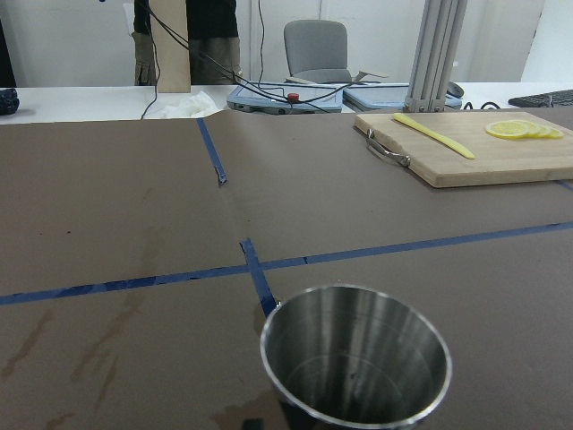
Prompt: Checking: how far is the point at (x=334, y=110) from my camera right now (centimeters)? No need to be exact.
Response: Looks like 105 cm.

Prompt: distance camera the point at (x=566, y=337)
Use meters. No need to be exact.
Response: About 0.28 m.

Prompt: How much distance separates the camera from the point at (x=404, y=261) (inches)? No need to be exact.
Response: That's 14 in.

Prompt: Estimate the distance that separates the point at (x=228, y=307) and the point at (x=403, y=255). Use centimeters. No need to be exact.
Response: About 16 cm.

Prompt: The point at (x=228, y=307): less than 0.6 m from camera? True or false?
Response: true

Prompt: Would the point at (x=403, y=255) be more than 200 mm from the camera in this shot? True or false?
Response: true

